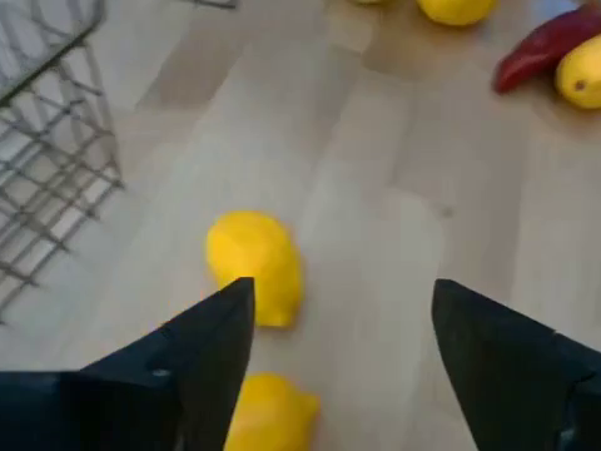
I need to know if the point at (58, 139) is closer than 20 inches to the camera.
Yes
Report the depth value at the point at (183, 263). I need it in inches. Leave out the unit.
9.7
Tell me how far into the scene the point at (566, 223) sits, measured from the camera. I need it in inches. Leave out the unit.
10.9
